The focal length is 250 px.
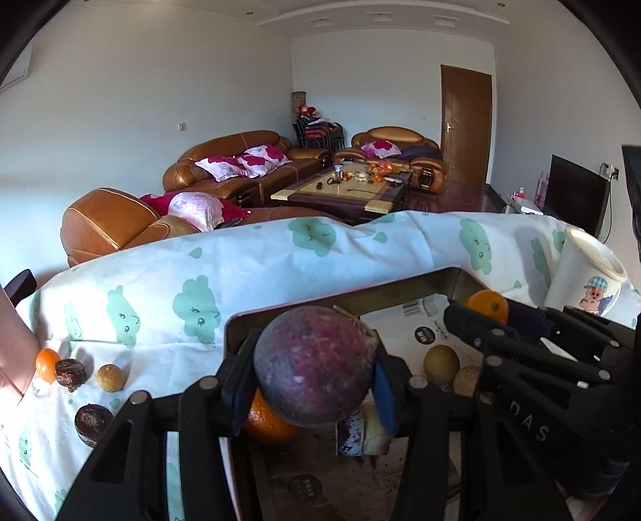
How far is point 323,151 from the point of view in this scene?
3.24 m

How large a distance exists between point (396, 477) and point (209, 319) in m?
0.19

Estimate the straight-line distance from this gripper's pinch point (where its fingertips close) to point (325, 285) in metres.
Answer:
0.08

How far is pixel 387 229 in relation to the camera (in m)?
0.22

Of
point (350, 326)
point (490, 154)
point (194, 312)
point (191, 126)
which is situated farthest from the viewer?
point (490, 154)

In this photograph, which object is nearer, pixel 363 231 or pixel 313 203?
pixel 363 231

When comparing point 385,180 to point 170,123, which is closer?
point 385,180

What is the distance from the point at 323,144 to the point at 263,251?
3.93 m

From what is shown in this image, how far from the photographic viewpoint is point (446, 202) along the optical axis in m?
2.81

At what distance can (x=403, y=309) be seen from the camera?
205 millimetres

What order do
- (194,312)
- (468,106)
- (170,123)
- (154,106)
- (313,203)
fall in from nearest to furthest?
(194,312)
(313,203)
(154,106)
(170,123)
(468,106)

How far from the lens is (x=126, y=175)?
167.6cm

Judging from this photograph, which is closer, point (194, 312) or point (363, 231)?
point (194, 312)

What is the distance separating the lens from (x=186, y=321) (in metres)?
0.20

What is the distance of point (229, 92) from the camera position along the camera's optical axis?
8.046 ft

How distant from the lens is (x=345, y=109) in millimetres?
3546

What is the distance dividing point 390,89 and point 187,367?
4513 mm

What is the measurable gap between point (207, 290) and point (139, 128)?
2.57 m

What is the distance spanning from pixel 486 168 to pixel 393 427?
185.62 inches

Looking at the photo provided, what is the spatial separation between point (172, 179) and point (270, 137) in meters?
1.67

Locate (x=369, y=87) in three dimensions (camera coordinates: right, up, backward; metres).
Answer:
(0.959, 3.151, -3.182)

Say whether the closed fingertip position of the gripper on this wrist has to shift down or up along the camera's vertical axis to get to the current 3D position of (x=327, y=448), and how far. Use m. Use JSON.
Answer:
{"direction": "down", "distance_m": 0.071}

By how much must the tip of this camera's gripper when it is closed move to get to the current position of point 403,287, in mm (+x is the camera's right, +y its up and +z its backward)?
(73, 24, -59)

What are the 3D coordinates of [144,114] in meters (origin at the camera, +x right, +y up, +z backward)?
(-1.669, 1.577, -1.588)

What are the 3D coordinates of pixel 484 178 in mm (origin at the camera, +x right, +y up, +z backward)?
(3012, 1691, -3289)

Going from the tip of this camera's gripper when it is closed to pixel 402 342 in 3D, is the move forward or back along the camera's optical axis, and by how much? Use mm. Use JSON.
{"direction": "forward", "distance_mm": 55}

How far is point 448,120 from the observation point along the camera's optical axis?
3.03 metres
